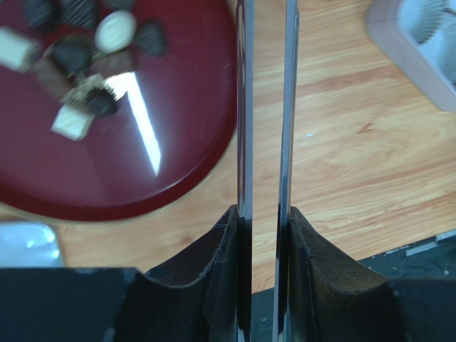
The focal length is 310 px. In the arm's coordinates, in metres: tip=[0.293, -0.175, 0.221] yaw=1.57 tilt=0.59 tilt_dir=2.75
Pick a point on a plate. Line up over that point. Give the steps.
Plate: pixel (106, 177)
Going straight down, the gripper lands at: (220, 130)
Error right in the picture ~ -0.125 m
Error up in the picture ~ -0.047 m
Picture right, in the arm's axes = (cos(yaw), sin(yaw)) = (cos(1.57), sin(1.57)) = (0.001, 1.000)
Picture up, in the arm's axes = (-sin(yaw), cos(yaw)) = (-1.000, 0.001)
Move = error right * picture right + error up * picture up = -0.125 * (0.001, 1.000) + (-0.047) * (-1.000, 0.001) = (0.047, -0.125) m
New position = tip + move = (0.293, -0.175) + (0.047, -0.125) = (0.340, -0.300) m
Length of the move = sqrt(0.047**2 + (-0.125)**2) = 0.134 m
Lined up before the move (within 0.02 m)? 0.134 >= 0.02, so no
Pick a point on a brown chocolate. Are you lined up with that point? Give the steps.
Brown chocolate: pixel (51, 77)
Going straight down, the gripper lands at: (220, 130)
Error right in the picture ~ -0.150 m
Error up in the picture ~ 0.057 m
Picture right, in the arm's axes = (cos(yaw), sin(yaw)) = (cos(1.57), sin(1.57)) = (0.001, 1.000)
Picture up, in the arm's axes = (-sin(yaw), cos(yaw)) = (-1.000, 0.001)
Move = error right * picture right + error up * picture up = -0.150 * (0.001, 1.000) + 0.057 * (-1.000, 0.001) = (-0.057, -0.150) m
New position = tip + move = (0.293, -0.175) + (-0.057, -0.150) = (0.236, -0.325) m
Length of the move = sqrt((-0.057)**2 + (-0.150)**2) = 0.160 m
Lined up (within 0.02 m)? 0.160 >= 0.02, so no
